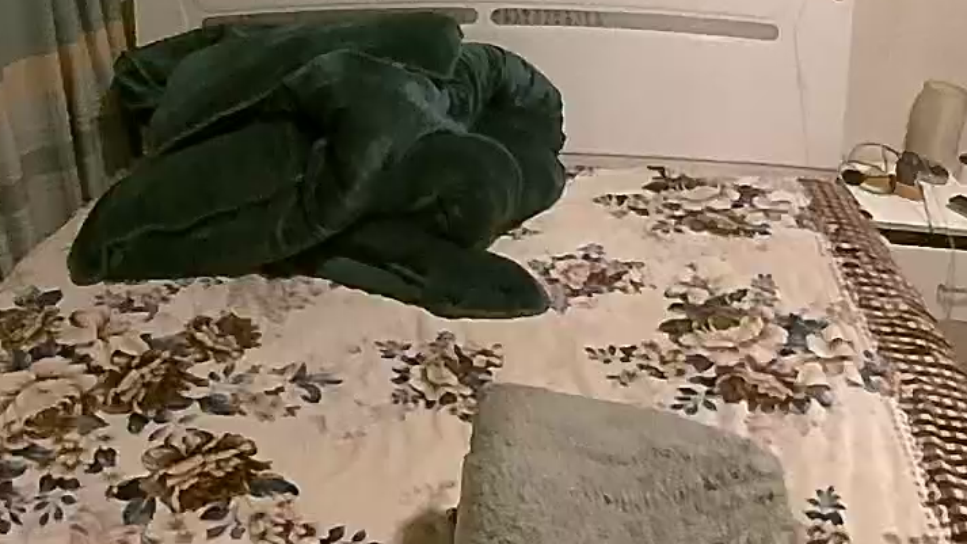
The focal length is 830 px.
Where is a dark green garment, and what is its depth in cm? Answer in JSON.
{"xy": [373, 148], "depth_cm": 132.4}
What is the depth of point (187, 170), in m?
1.417
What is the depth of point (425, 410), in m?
1.126
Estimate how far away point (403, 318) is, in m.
1.311
